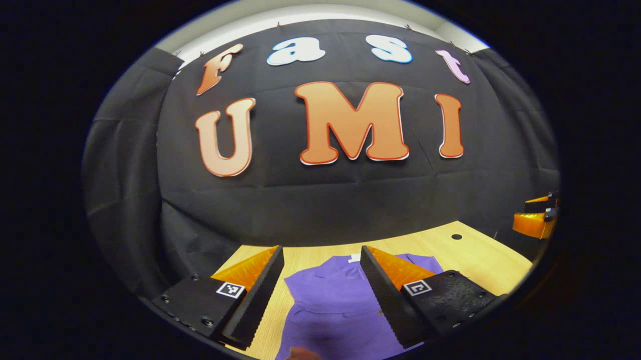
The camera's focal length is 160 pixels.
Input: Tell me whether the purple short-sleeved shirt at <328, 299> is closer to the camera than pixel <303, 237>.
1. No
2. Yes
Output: 2.
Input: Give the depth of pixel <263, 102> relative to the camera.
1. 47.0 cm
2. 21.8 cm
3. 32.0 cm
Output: 1.
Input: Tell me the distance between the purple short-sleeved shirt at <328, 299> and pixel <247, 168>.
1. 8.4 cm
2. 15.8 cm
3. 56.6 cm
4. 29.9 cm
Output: 3.
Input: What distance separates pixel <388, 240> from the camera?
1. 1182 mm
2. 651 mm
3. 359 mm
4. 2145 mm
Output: 2.
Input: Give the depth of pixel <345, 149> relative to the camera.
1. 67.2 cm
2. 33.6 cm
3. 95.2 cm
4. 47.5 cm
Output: 4.
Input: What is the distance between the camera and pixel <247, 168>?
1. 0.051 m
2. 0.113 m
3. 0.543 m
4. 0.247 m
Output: 3.
